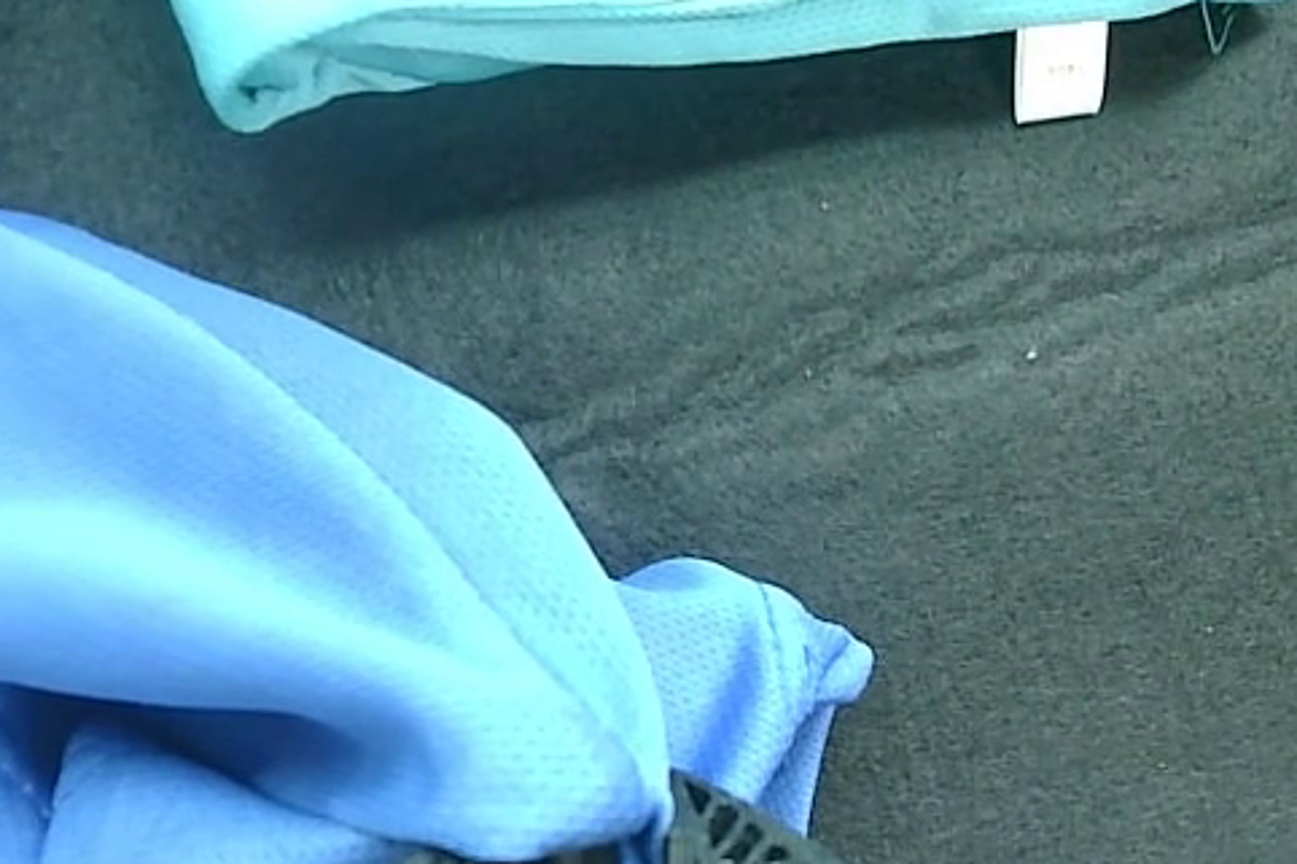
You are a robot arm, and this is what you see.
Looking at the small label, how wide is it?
I'd put it at 0.6 inches.

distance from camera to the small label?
Around 7.5 inches.

